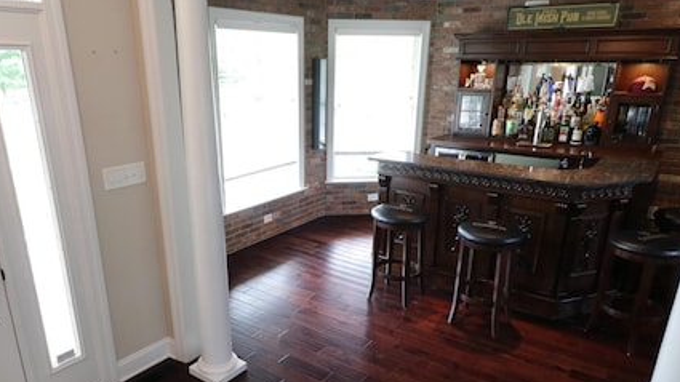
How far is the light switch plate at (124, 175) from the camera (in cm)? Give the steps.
Edge pixels: (102, 179), (146, 172)
Actual size ~ 26.8 cm
Size in the image = sqrt((146 - 102)**2 + (179 - 172)**2) = 45 px
Focal length ~ 490 px
Depth = focal length * actual size / size in the image = 490 * 26.8 / 45 = 291.8 cm
